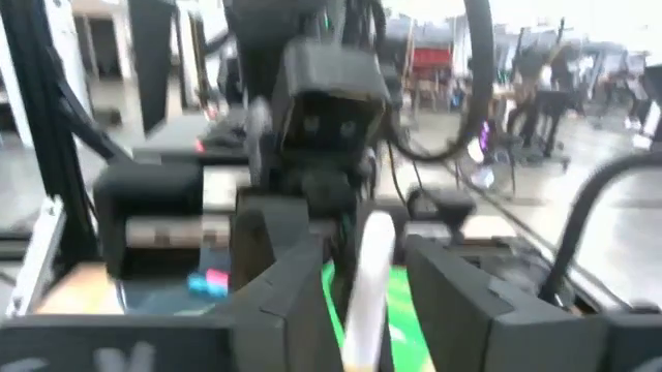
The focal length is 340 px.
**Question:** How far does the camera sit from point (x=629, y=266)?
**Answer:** 222.2 centimetres

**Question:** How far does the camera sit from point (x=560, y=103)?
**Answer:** 413.8 centimetres

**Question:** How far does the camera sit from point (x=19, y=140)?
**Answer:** 355.6 centimetres

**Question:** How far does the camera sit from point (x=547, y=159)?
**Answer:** 425.9 centimetres

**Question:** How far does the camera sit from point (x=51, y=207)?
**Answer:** 44.6 centimetres

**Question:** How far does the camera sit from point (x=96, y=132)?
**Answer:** 42.9 centimetres

